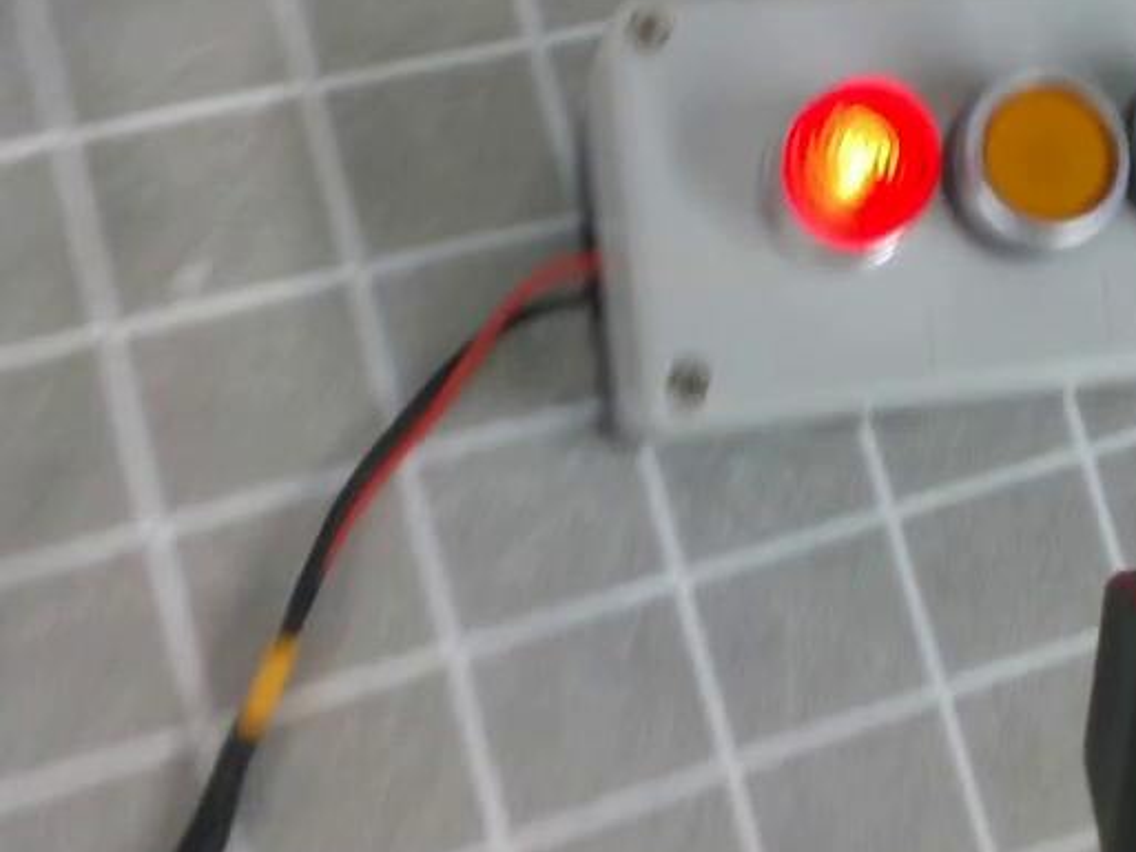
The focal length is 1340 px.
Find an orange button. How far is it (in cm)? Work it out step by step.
Location: (1050, 149)
Opposite edges: (984, 154), (1117, 154)
Size in pixels = 1117 - 984 = 133 px
Actual size ≈ 2.2 cm
Depth = focal length × actual size / size in pixels = 1340 × 2.2 / 133 = 22.2 cm
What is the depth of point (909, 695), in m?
0.277
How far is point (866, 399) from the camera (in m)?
0.217
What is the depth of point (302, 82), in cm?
27.3
